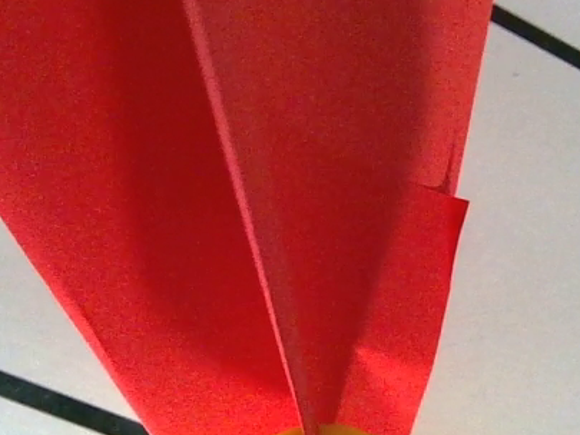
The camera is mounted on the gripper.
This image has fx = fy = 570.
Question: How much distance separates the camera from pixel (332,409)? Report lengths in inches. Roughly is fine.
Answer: 4 in

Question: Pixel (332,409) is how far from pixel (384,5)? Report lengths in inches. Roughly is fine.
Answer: 3 in

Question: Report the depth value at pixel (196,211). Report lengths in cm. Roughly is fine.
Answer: 10 cm

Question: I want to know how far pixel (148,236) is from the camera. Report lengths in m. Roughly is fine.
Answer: 0.10 m

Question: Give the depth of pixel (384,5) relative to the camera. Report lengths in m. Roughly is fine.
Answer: 0.11 m

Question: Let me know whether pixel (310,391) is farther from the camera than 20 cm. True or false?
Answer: False

